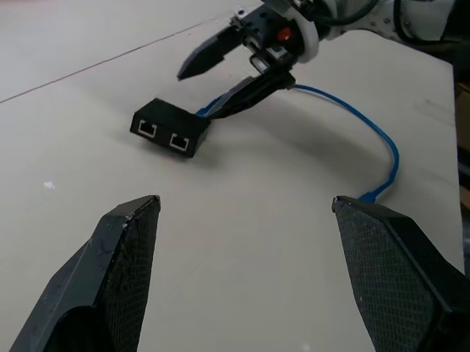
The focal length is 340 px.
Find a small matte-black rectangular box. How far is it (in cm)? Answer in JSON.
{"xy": [169, 127], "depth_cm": 27.3}
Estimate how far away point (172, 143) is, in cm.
27.6
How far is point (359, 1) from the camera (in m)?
0.274
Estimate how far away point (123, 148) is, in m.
0.272
